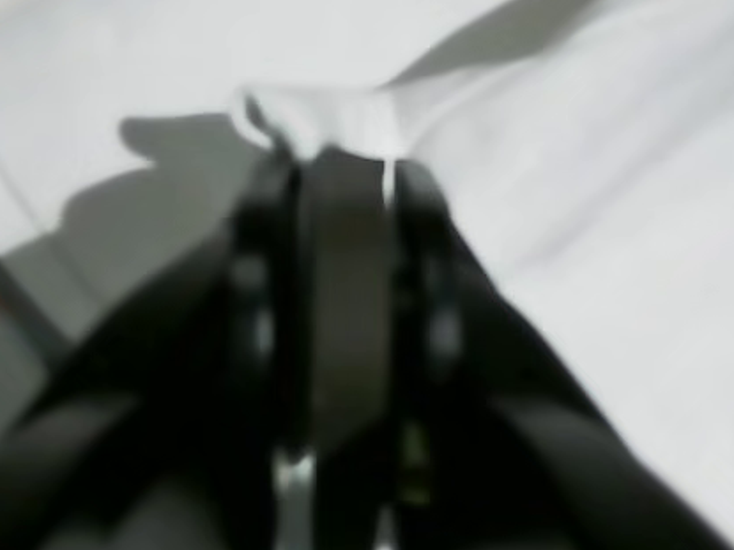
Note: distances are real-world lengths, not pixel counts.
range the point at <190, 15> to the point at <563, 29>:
7.9 cm.
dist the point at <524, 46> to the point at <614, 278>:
5.4 cm.
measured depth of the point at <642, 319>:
21.4 cm.
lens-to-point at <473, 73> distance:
19.9 cm.
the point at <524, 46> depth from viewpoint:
20.8 cm.
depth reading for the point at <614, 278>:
21.3 cm.
